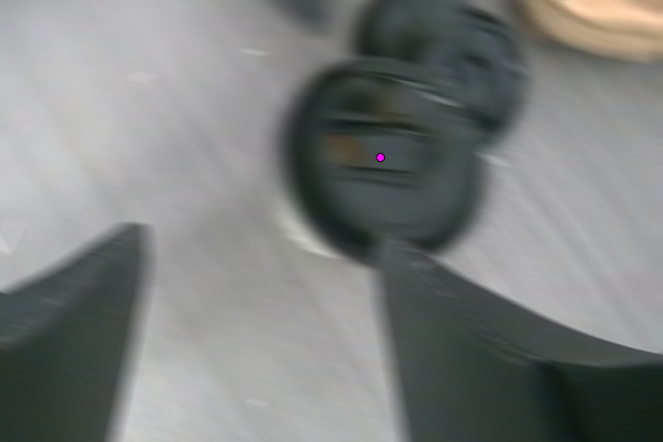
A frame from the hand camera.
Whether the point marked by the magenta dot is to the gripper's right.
Yep
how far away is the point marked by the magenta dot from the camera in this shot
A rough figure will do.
About 8 in
